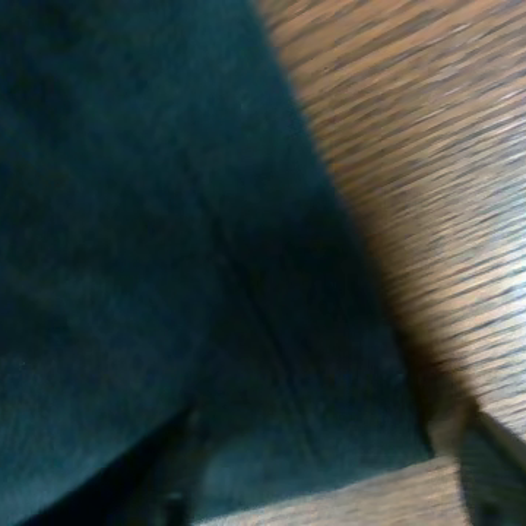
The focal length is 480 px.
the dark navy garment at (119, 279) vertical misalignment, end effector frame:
32 mm up
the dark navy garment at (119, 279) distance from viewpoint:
87 mm
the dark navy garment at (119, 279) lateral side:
left
